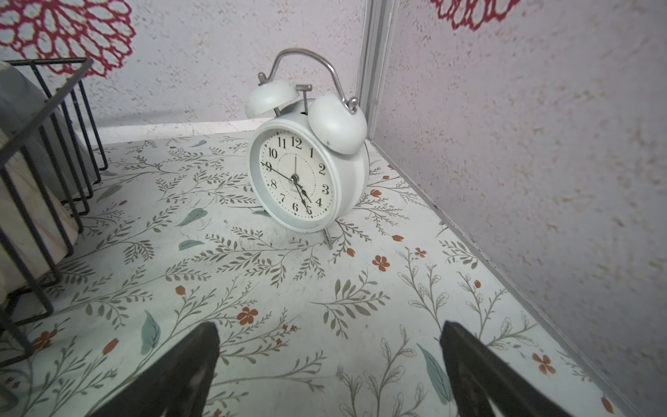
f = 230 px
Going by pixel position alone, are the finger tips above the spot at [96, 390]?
yes
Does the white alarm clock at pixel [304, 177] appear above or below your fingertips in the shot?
above
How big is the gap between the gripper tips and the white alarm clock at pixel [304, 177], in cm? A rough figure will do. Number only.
14
